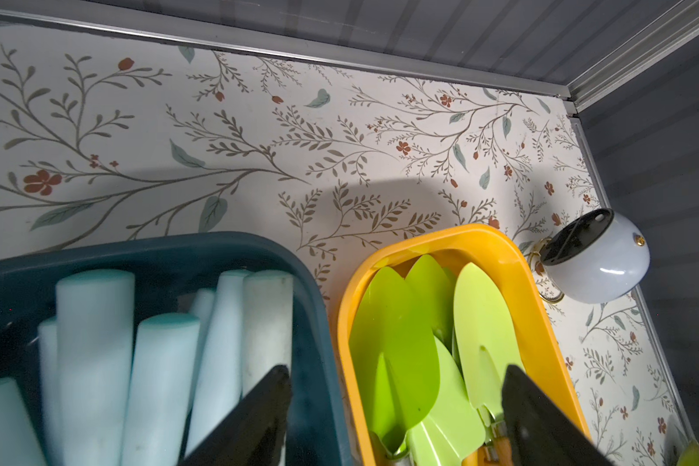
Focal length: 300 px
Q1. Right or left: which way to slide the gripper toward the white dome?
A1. Right.

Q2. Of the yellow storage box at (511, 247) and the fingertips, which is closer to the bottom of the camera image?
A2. The fingertips.

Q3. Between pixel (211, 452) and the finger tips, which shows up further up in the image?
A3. The finger tips.

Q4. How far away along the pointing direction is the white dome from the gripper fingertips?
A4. Approx. 14.5 cm.

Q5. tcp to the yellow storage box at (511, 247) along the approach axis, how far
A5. Approx. 13.7 cm.

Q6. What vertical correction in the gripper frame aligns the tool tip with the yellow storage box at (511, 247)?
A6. 4.3 cm down.

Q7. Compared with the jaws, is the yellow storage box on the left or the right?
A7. Right.

